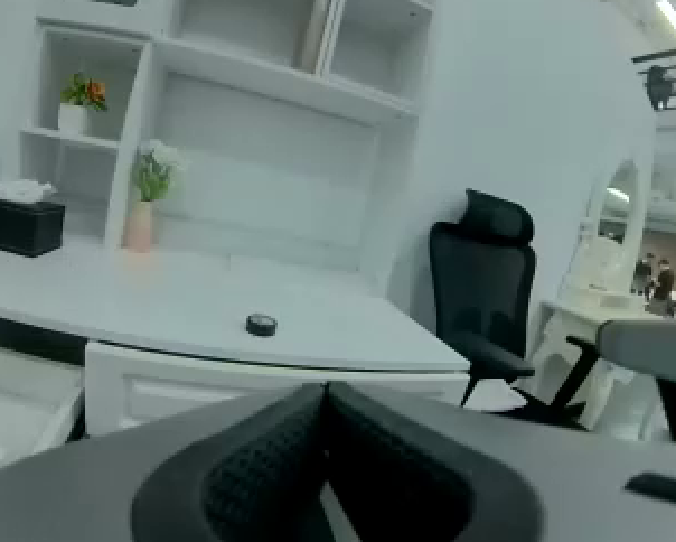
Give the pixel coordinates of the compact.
(258, 323)
